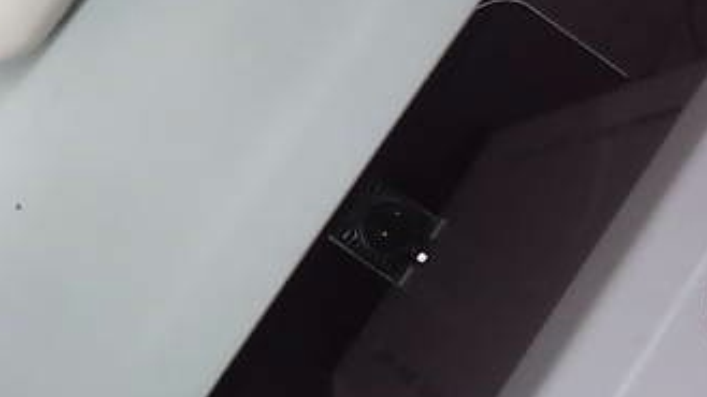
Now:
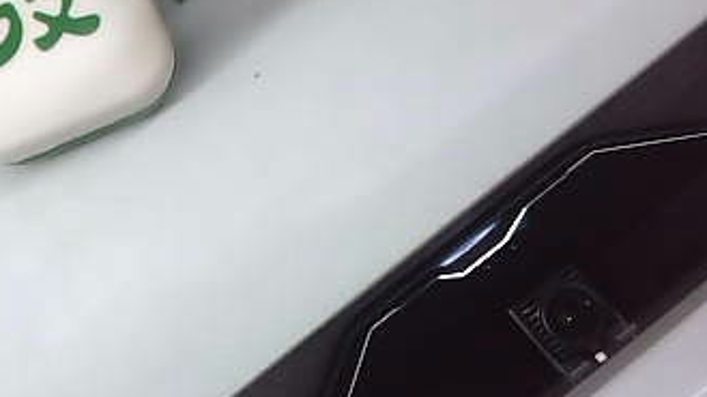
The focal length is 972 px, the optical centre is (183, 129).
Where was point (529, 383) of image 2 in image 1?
[368, 301]
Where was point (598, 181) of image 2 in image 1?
hidden
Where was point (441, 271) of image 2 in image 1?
hidden
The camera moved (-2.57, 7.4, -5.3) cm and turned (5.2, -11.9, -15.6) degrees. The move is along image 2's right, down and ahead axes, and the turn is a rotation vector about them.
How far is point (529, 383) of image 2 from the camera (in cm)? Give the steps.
In image 1: (368, 301)
Lens distortion: small
Without the rotation = (368, 301) rotated by (-5.2, 11.9, 15.6) degrees = (522, 482)
Shift in y = 482 - 383 = 99 px
Pixels from centre = 482 - 129 = 353 px
Depth = (focal length * move down - pixels from centre * move ahead) / shift = (972 * 7.4 - 353 * (-5.3)) / 99 = (7192.8 - (-1870.9)) / 99 = 9063.7 / 99 = 91.6 cm
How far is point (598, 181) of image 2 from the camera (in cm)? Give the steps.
In image 1: hidden, so can't triangulate
Depth ~ 94.6 cm
